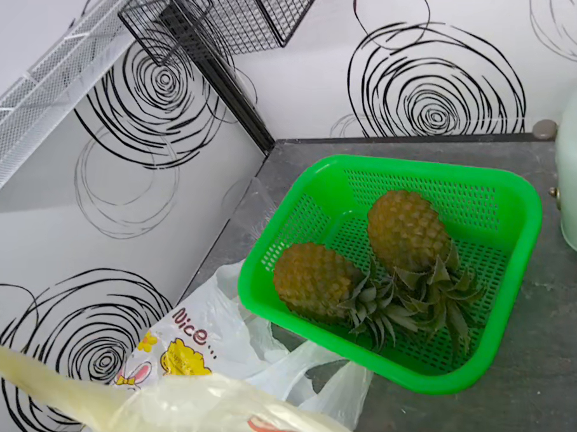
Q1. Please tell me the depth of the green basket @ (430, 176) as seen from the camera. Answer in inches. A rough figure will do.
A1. Somewhere near 22 in.

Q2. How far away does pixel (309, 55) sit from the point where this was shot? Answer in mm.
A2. I'd say 787 mm.

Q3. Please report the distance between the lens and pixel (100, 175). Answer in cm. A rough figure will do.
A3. About 80 cm.

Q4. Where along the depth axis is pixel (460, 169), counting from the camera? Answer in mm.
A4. Maybe 518 mm.

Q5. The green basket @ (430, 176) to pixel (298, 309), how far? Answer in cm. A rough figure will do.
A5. I'd say 24 cm.

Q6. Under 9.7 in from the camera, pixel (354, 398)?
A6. No

